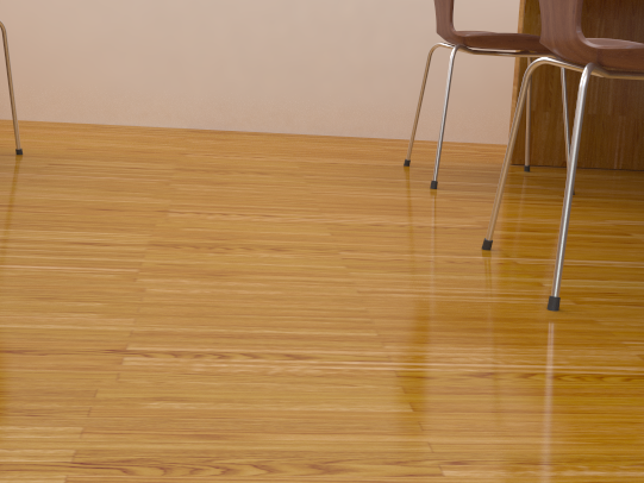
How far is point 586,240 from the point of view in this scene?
2087mm

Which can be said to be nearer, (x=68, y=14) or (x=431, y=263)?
(x=431, y=263)

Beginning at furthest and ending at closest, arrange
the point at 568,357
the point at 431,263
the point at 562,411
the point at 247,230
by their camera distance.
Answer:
the point at 247,230
the point at 431,263
the point at 568,357
the point at 562,411

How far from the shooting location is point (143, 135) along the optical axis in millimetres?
3414

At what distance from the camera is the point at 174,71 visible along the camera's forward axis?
3631 mm

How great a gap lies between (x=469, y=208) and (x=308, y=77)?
1.44m

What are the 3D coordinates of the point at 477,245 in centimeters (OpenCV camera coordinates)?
(29, 1, 198)

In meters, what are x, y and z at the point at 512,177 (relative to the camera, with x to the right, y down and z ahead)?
(0.53, -0.18, 2.93)

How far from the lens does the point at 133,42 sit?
11.8 feet

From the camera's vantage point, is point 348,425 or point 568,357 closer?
point 348,425

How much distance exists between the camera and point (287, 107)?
3.69m

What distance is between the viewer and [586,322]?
149 centimetres

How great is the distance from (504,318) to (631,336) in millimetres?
176

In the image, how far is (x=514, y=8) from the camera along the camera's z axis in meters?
3.69

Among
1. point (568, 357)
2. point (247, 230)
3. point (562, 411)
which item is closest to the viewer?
point (562, 411)

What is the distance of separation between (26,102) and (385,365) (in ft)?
8.72

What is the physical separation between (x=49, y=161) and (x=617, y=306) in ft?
5.38

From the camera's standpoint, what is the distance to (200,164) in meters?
2.82

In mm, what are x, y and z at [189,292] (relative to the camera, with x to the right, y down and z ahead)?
(-190, 72, 1542)

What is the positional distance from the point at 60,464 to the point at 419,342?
546 mm

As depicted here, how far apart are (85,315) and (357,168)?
1.62m

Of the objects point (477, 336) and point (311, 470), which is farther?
point (477, 336)

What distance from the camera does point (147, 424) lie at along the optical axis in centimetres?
105
